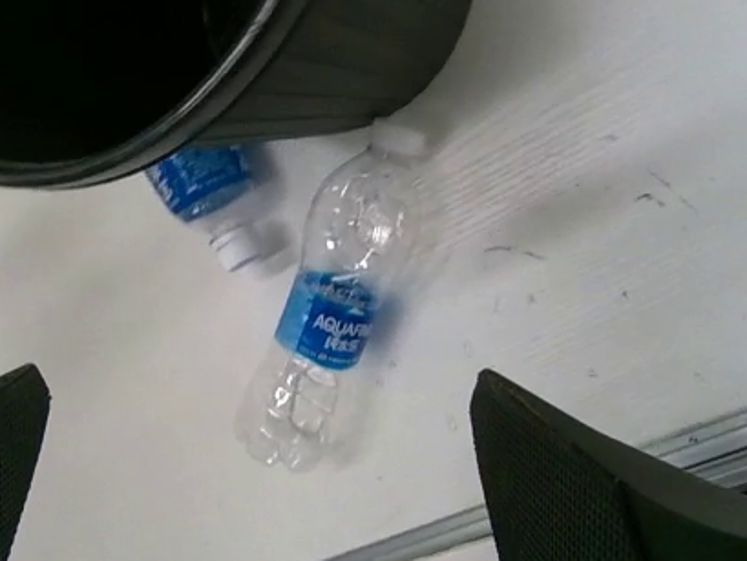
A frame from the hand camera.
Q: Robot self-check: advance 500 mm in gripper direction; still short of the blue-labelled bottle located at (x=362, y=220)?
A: No
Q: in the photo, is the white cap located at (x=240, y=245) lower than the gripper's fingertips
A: No.
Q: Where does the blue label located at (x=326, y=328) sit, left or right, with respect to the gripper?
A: Confirmed: right.
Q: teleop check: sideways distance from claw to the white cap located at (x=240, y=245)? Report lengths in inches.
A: Looks like 1.0 in to the left.
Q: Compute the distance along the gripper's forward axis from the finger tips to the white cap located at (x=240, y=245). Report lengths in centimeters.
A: Around 23.7 cm to go.
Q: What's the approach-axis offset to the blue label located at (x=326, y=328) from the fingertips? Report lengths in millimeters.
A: 177 mm from the fingertips.
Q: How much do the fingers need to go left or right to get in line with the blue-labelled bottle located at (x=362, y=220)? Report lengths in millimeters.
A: Estimate: 53 mm to the right.
